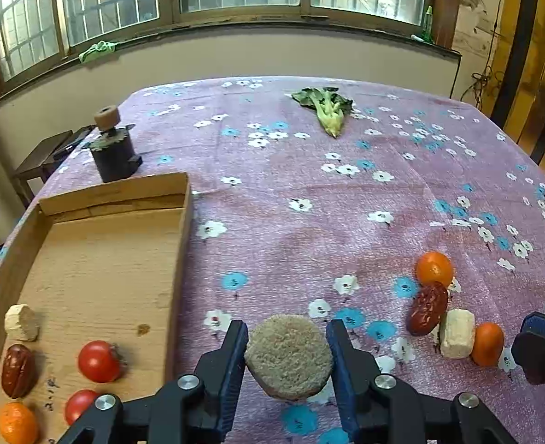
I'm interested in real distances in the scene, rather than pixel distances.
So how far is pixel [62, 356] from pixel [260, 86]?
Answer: 58.1 centimeters
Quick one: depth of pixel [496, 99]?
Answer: 104.4 centimeters
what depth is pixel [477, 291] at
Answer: 20.3 centimeters
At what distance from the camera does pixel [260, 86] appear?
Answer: 56.5 centimeters
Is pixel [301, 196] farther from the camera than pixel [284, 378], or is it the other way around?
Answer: Pixel [301, 196]
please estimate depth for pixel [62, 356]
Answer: 16.1 centimeters
